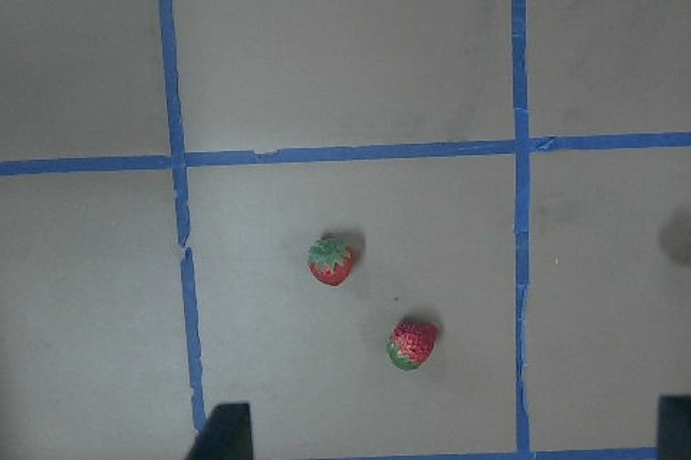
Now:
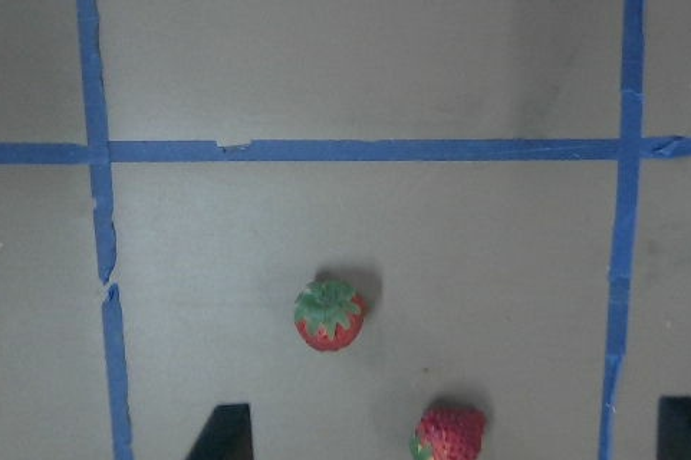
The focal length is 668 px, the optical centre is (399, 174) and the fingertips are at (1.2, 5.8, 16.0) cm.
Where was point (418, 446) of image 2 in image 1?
[391, 345]
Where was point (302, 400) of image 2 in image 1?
[314, 321]
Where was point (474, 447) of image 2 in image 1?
[429, 347]
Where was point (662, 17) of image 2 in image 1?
[537, 61]
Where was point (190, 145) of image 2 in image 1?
[237, 154]
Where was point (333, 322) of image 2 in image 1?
[333, 262]
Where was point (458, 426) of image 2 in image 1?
[417, 331]
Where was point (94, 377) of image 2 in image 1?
[175, 311]
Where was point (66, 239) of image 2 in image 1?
[157, 219]
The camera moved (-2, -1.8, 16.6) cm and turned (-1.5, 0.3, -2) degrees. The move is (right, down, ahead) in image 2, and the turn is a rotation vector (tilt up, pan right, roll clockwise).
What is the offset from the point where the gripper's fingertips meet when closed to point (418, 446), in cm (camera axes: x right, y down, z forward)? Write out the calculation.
Same point in image 1: (391, 345)
Lens distortion: small
With the camera's turn undone = (391, 345) rotated by (1.5, -0.3, 2) degrees = (382, 326)
Shift in y = 326 - 446 = -120 px
Pixels from centre = 326 - 174 = 152 px
Depth = (focal length * move down - pixels from centre * move ahead) / shift = (668 * (-1.8) - 152 * 16.6) / (-120) = (-1202.4 - 2523.2) / (-120) = -3725.6 / (-120) = 31.0 cm
Right of the camera = (x - centre x) * depth / focal length = (418 - 399) * 31.0 / 668 = 0.9 cm
Down from the camera = (y - centre y) * depth / focal length = (446 - 174) * 31.0 / 668 = 12.6 cm
Offset = (right, down, depth) - fingertips = (0.9, 12.6, 31.0) - (1.2, 5.8, 16.0) = (-0.3, 6.8, 15.0) cm
Between the fingers? no
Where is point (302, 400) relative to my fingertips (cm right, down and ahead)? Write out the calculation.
Same point in image 1: (314, 321)
Lens distortion: small
With the camera's turn undone = (314, 321) rotated by (1.5, -0.3, 2) degrees = (306, 300)
Shift in y = 300 - 400 = -100 px
Pixels from centre = 300 - 174 = 126 px
Depth = (focal length * move down - pixels from centre * move ahead) / shift = (668 * (-1.8) - 126 * 16.6) / (-100) = (-1202.4 - 2091.6) / (-100) = -3294 / (-100) = 32.9 cm
Right of the camera = (x - centre x) * depth / focal length = (302 - 399) * 32.9 / 668 = -4.8 cm
Down from the camera = (y - centre y) * depth / focal length = (400 - 174) * 32.9 / 668 = 11.1 cm
Offset = (right, down, depth) - fingertips = (-4.8, 11.1, 32.9) - (1.2, 5.8, 16.0) = (-6.0, 5.3, 16.9) cm
Between the fingers? no
